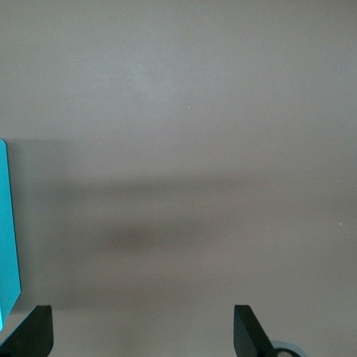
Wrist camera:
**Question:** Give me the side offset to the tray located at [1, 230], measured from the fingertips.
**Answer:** 258 millimetres to the left.

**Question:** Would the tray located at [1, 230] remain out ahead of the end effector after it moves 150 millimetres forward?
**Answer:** Yes.

